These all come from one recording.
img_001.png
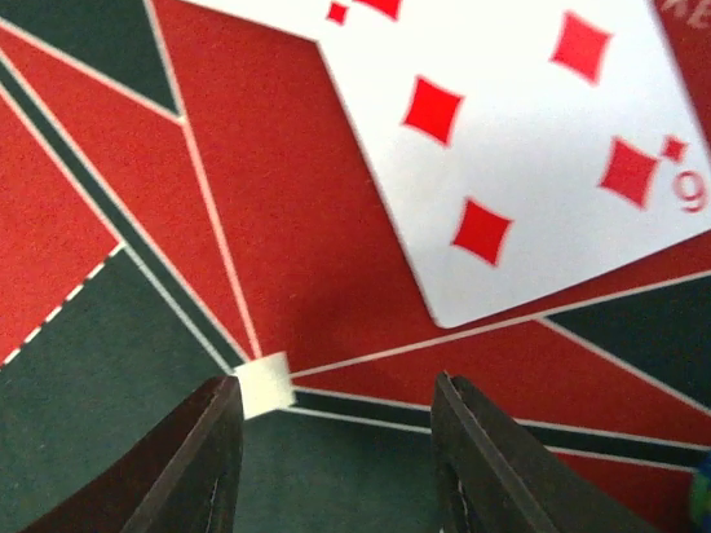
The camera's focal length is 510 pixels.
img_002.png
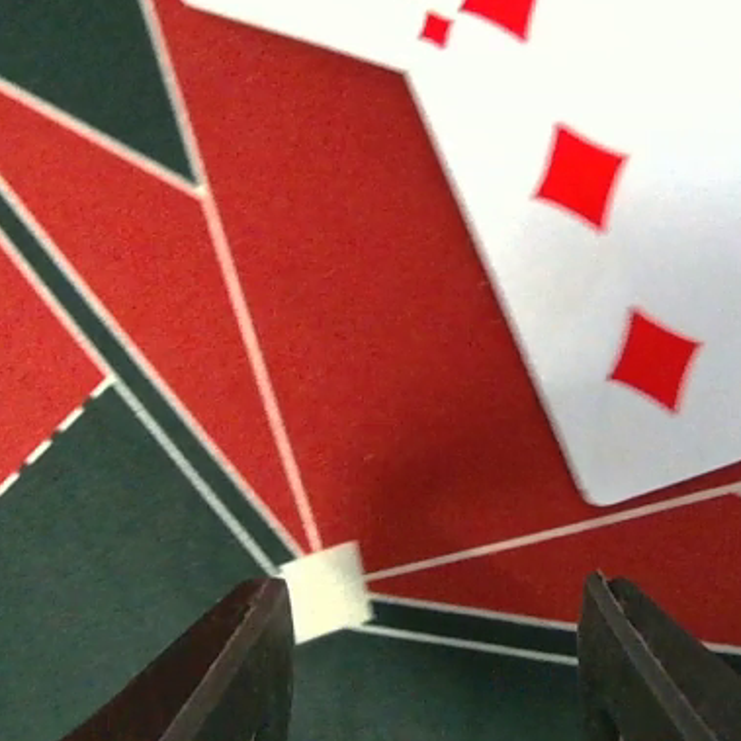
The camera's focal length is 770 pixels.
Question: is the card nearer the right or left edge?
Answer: right

